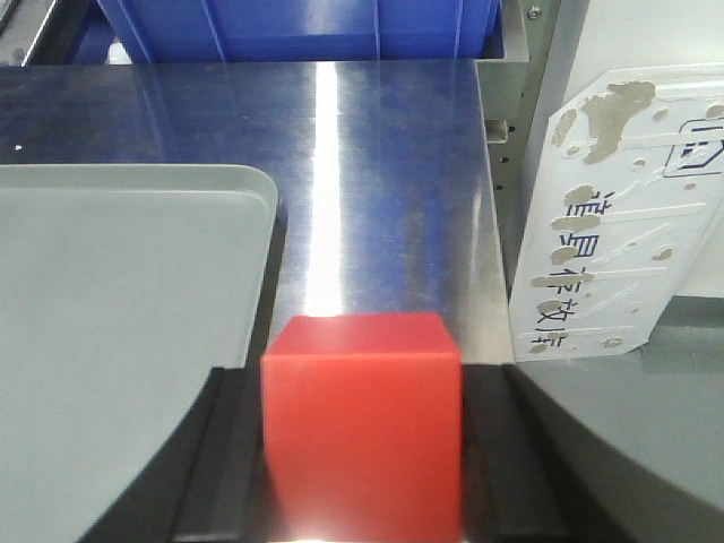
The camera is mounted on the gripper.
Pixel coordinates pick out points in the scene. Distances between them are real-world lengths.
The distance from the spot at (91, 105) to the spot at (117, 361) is 0.251 meters.
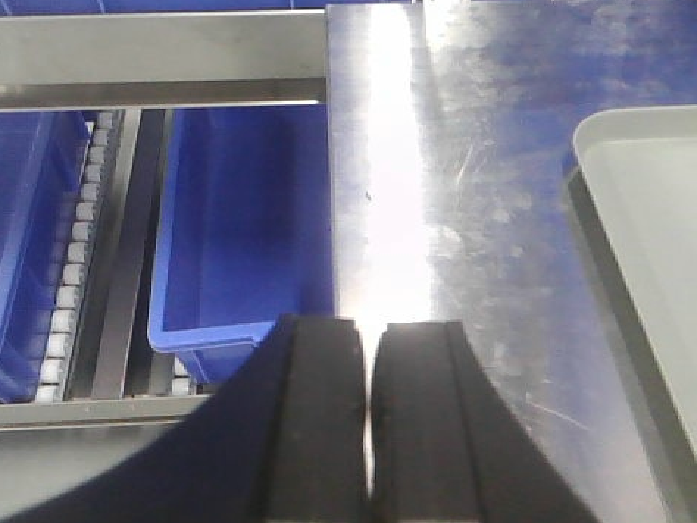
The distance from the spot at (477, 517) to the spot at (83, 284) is 0.996 meters.
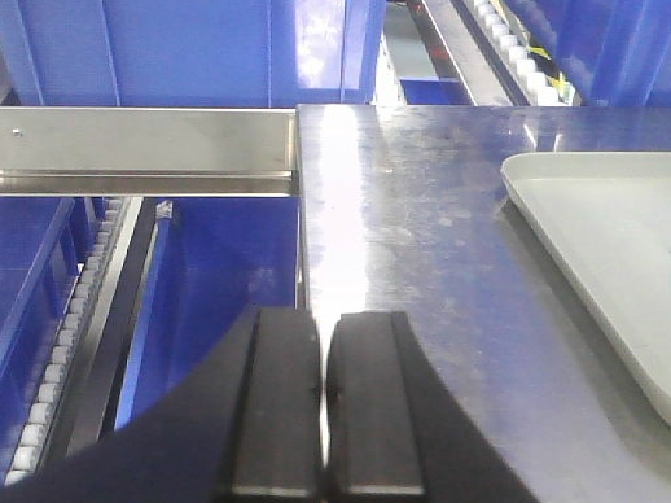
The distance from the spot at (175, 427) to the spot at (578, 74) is 0.630 meters.
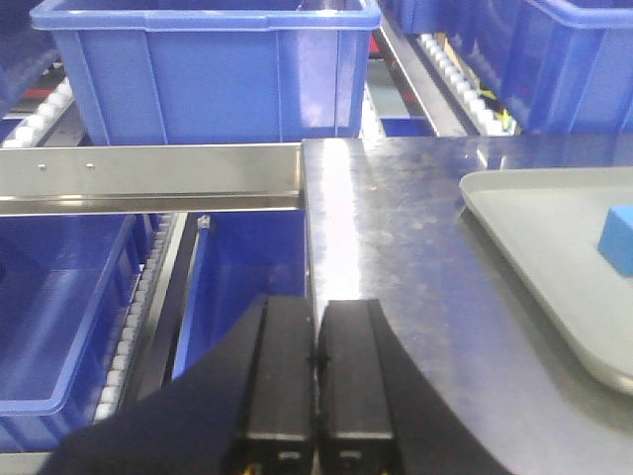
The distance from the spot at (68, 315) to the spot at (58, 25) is 0.736 meters.
